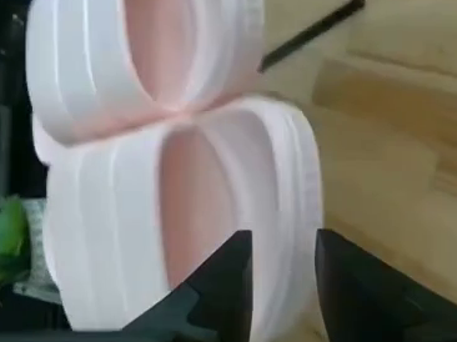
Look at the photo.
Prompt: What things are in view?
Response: Two pale slide sandals, dark gripper fingers, a wooden surface, a thin black stick-like object, something green at the left edge

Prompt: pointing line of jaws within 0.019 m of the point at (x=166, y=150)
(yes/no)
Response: no

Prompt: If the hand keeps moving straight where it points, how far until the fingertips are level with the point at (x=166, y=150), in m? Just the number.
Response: 0.059

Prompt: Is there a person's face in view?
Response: No, there is no face in view.

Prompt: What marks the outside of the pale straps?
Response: They have raised lines or ridges running along them.

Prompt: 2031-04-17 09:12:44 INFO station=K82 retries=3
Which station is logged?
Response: K82

